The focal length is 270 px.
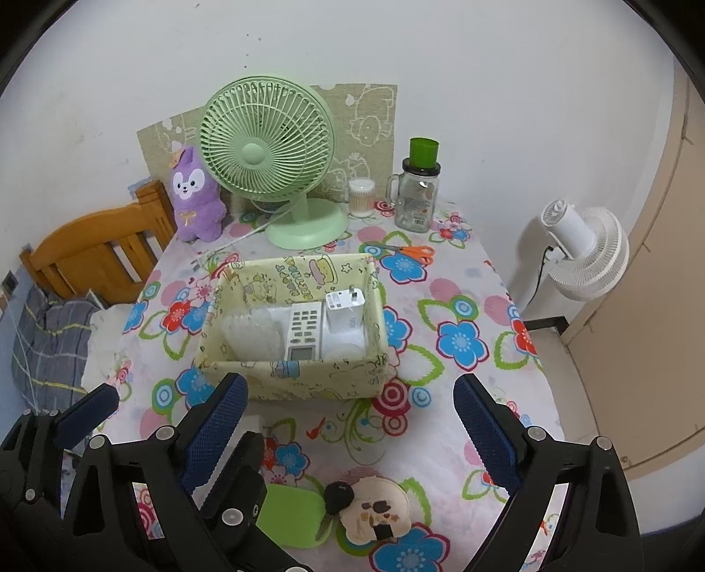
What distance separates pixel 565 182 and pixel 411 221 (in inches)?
22.40

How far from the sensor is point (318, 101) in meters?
0.279

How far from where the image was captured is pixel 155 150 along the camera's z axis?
443 millimetres

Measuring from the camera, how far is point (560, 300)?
104.5cm

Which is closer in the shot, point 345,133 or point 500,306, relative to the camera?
point 500,306

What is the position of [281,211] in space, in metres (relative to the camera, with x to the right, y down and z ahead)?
(-0.148, -0.193, 0.550)

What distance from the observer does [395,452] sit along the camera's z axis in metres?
0.271

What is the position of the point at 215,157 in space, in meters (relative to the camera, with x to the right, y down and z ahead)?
(-0.205, -0.219, 0.332)

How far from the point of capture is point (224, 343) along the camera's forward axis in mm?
299

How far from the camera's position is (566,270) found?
0.561 meters

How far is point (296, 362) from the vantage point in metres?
0.241

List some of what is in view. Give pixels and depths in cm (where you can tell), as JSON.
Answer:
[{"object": "green rounded-square lid", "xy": [293, 513], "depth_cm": 21.9}, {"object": "yellow fabric basket", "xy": [291, 379], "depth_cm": 25.4}, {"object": "black key fob", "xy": [338, 495], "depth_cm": 22.9}, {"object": "round beige pouch", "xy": [379, 511], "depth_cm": 22.0}, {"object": "white floor fan", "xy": [582, 251]}, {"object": "white plug charger", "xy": [346, 308], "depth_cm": 33.3}]

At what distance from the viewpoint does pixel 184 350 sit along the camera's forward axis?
0.361 meters

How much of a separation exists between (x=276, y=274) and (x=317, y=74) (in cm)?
41.3

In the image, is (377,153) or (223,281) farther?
(377,153)

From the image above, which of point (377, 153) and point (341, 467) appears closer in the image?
point (341, 467)

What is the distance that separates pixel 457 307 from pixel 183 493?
41.7 centimetres

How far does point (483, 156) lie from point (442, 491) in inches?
26.71
